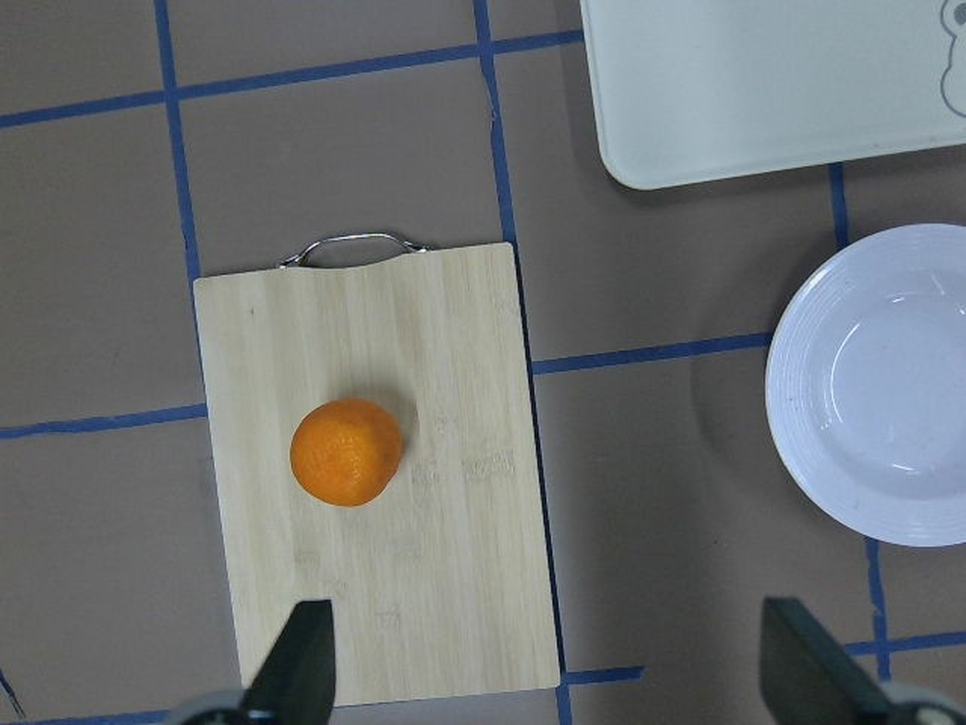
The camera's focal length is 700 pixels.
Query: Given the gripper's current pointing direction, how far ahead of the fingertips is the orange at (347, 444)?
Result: About 29.1 cm along the axis.
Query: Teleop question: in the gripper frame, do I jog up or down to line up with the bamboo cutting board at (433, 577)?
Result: Move down.
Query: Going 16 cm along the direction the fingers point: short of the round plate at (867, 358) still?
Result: Yes.
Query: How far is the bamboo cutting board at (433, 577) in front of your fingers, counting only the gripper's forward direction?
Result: About 35.3 cm.
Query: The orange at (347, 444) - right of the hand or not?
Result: No.
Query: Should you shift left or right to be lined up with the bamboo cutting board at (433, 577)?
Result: Left, judging by the image.
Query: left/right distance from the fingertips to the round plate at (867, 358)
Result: Something like 25.9 cm to the right.
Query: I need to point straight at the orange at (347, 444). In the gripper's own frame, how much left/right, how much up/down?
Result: Go 10.5 cm to the left and 2.7 cm down.
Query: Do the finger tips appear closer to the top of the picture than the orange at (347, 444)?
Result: No.
